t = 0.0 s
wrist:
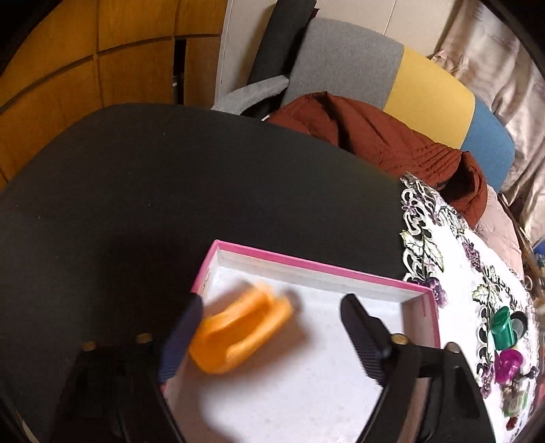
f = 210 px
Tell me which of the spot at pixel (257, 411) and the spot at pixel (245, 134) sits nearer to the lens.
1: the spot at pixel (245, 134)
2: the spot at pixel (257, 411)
2
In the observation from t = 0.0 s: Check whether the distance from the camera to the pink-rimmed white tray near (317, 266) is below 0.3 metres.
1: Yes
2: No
1
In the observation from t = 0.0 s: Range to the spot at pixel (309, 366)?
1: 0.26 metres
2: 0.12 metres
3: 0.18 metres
2
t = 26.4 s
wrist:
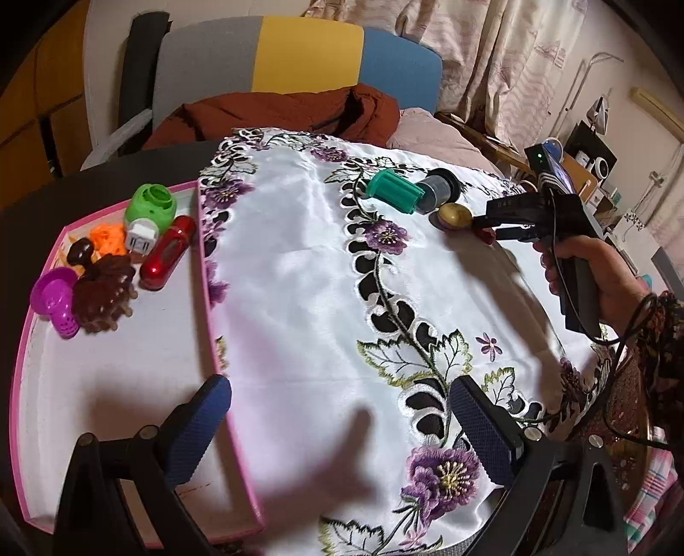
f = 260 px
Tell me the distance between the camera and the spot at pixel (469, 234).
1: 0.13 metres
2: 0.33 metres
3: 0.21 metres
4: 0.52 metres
2
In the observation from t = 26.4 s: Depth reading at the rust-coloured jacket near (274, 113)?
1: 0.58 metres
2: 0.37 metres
1
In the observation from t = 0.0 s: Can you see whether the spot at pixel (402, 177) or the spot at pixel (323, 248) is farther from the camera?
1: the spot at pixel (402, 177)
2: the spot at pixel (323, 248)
1
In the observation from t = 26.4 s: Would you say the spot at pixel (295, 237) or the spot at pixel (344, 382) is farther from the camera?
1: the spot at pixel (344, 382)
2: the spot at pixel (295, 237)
2
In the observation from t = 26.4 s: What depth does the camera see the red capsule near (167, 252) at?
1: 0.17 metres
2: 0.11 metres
1
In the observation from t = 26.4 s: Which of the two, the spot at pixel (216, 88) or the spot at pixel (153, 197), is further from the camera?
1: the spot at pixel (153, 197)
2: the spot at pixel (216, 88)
2
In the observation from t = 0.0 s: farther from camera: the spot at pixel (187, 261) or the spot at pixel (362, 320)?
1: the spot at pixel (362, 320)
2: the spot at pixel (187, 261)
2
